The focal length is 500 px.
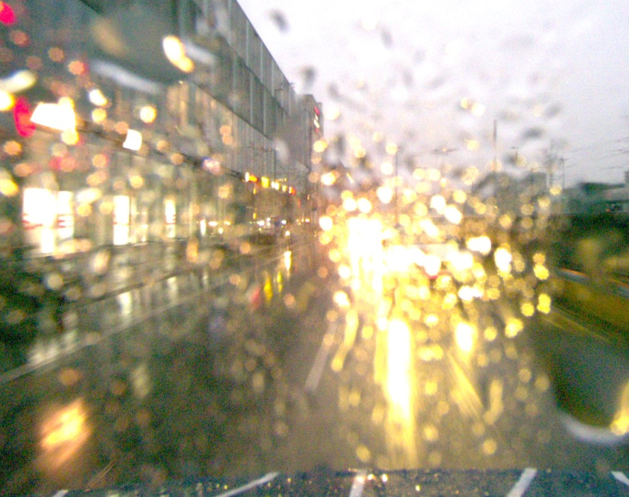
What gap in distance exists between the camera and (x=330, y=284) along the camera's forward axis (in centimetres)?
1243

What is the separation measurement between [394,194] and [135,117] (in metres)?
15.6

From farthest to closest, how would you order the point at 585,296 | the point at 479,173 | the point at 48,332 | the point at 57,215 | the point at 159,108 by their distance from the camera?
1. the point at 479,173
2. the point at 159,108
3. the point at 57,215
4. the point at 48,332
5. the point at 585,296

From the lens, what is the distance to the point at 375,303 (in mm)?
9601

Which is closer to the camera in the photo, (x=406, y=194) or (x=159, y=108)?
(x=406, y=194)

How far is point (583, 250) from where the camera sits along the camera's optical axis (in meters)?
7.13

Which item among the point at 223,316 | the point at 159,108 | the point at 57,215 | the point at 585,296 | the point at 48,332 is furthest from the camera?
the point at 159,108

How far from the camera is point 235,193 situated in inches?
1452

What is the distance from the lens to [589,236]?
682cm

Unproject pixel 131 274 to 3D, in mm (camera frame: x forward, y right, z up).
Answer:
(13584, -4652, -645)

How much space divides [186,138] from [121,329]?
11829 mm

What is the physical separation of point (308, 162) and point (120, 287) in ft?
203

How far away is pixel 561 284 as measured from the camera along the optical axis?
25.2 ft

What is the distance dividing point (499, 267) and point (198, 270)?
9.54 m

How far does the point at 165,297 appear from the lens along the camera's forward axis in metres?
15.5

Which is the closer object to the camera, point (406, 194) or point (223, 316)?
point (223, 316)

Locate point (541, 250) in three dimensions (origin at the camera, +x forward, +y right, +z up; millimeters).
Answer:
(8840, 4230, -34)

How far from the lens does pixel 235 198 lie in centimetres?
3695

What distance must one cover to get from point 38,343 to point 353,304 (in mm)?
5634

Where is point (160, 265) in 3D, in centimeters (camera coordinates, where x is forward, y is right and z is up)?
(1765, -511, -53)

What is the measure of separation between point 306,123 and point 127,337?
66.0 m

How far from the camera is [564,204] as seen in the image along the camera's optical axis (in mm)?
28400
